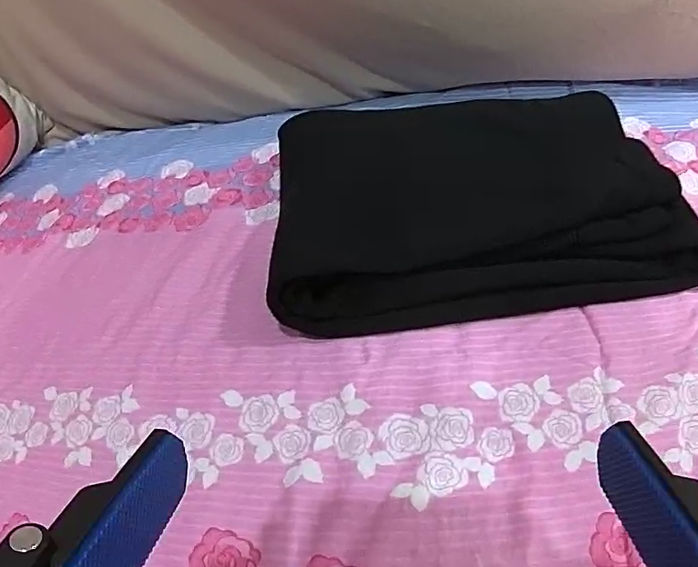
Quick one: depth of the bed @ x=308, y=389? (in cm) 29.0cm
At what distance from the camera does point x=535, y=84 appear? (in cm) 51.5cm
So is point x=54, y=154 further from the camera than 30cm, would you say? Yep
Find the depth of point x=342, y=534. (in cm) 22.3cm
What's the difference between how far point x=590, y=29 is and how far point x=675, y=197 is from the camera? (in cm) 11.1cm
What's the range from the camera to point x=678, y=77? (in cm) 46.6cm
At what distance from the camera does point x=159, y=411 appear? (in cm) 29.2cm
how far apart the bed @ x=308, y=389 and point x=590, y=29
(in cm) 42.3cm
